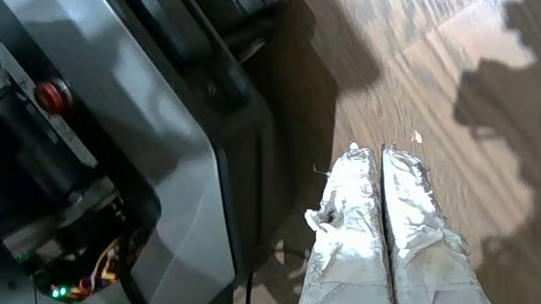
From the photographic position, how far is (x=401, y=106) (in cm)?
52.0

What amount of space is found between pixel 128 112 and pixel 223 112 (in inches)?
2.92

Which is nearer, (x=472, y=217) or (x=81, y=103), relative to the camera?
(x=81, y=103)

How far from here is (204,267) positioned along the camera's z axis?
414 mm

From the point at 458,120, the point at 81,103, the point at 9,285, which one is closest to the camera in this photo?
the point at 9,285

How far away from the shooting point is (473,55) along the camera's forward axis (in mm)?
452

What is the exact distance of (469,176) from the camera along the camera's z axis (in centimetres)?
50.5

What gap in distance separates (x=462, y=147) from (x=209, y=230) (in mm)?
309

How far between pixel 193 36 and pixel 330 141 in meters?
0.280

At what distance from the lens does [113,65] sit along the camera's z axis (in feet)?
1.167

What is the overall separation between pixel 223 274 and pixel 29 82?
226 millimetres

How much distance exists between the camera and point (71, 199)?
39.7cm

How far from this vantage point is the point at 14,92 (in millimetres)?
399

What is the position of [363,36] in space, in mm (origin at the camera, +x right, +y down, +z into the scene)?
(110, -135, 514)

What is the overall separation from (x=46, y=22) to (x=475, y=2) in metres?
0.384

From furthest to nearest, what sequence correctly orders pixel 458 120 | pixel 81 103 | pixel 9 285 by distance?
pixel 458 120
pixel 81 103
pixel 9 285

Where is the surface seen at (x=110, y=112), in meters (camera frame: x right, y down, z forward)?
(-0.124, -0.030, 0.377)

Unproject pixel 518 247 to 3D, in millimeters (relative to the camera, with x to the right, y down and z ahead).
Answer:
(311, 119, 504)

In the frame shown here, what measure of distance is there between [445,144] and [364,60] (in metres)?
0.140

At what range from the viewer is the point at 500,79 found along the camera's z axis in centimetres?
44.5

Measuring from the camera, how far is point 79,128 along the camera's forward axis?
1.310ft

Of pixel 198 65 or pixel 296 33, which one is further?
pixel 296 33

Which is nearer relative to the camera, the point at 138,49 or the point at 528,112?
the point at 138,49
